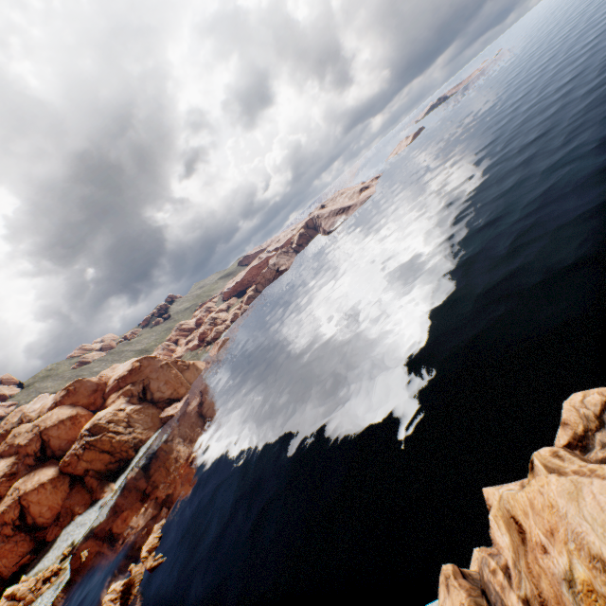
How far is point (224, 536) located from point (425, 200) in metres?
80.4

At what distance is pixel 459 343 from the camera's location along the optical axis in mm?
32500

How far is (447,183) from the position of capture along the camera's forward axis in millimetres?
76688

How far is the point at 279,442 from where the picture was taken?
42125mm

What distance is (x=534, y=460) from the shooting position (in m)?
8.69

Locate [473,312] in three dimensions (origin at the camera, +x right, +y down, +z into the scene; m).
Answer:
(19.46, 1.13, 34.50)

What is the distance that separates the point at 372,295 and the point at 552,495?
51.3m

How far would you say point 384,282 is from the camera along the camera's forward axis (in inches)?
2276

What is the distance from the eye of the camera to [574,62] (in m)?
77.9

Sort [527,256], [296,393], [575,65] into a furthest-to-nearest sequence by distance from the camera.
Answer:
1. [575,65]
2. [296,393]
3. [527,256]

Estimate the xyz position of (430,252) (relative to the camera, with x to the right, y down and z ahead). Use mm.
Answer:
(22657, -9012, 53906)

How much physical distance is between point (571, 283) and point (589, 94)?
5539 centimetres

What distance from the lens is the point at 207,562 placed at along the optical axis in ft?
112

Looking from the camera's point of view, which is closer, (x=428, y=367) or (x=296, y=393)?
(x=428, y=367)

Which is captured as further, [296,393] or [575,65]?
[575,65]

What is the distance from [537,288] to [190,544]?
50.8 meters

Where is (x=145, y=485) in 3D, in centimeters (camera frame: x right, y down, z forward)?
(-3431, 3967, 6594)

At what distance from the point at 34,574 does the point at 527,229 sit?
390ft

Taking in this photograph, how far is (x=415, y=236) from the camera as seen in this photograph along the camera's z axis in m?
64.8

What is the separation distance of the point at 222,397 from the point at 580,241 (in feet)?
234

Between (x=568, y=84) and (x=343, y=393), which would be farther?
(x=568, y=84)

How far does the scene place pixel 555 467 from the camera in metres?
7.69

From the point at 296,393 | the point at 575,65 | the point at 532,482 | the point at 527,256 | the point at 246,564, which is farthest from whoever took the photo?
the point at 575,65
